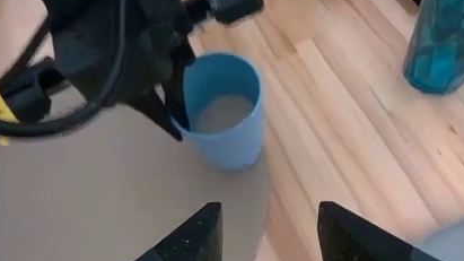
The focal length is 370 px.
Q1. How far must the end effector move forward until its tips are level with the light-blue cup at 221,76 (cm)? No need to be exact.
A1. 26 cm

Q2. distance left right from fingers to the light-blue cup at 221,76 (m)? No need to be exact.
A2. 0.03 m to the left

